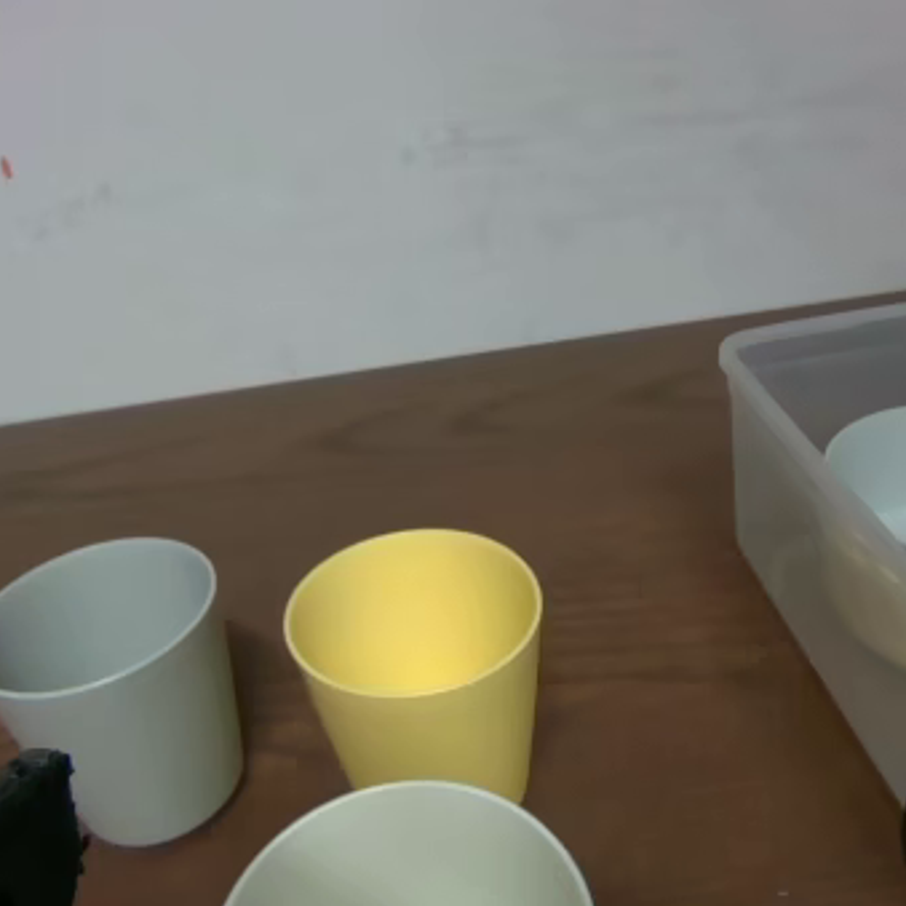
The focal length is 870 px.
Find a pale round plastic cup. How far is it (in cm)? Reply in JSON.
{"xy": [137, 709], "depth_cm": 25.3}
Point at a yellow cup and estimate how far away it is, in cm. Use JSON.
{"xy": [410, 618], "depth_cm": 30.0}
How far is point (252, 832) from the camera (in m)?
0.294
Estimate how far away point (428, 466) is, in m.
0.486
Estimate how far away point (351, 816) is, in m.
0.202
